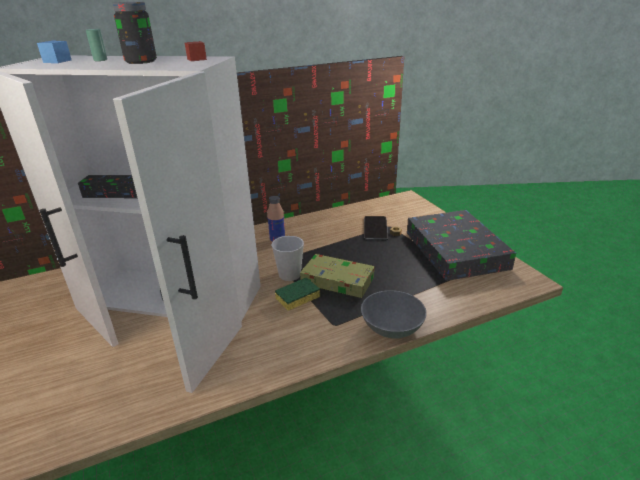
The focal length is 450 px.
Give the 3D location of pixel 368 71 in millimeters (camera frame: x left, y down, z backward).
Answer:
(-167, -580, -1560)

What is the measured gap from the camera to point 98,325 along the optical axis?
1.03 metres

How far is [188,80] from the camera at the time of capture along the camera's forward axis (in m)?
0.74

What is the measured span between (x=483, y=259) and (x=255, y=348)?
63.5 centimetres

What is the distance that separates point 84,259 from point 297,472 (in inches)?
46.47

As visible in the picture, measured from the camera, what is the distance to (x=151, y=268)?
1.26m

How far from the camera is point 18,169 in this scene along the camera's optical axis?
4.138 ft

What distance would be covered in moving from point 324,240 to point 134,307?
0.58 metres

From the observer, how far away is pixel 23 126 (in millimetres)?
826

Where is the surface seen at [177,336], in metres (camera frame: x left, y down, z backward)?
(0.259, 0.176, -0.824)

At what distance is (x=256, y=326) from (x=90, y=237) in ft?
1.61

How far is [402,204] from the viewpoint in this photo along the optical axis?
161.6 cm

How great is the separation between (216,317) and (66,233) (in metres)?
0.34

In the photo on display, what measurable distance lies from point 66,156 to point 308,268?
2.100ft

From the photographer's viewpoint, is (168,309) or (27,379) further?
(27,379)

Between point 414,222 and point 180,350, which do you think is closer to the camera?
point 180,350

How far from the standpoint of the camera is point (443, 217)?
1399 mm

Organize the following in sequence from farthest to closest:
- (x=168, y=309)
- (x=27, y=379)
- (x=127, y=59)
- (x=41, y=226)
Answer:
(x=41, y=226) > (x=27, y=379) > (x=127, y=59) > (x=168, y=309)

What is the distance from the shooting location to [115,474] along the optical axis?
167.4 centimetres

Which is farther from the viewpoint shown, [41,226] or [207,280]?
[41,226]

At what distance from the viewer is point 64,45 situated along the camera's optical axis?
35.90 inches

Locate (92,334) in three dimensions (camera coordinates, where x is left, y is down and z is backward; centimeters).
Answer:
(53.2, 22.1, -106.0)

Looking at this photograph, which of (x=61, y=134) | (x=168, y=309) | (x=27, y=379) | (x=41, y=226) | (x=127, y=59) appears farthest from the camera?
(x=41, y=226)
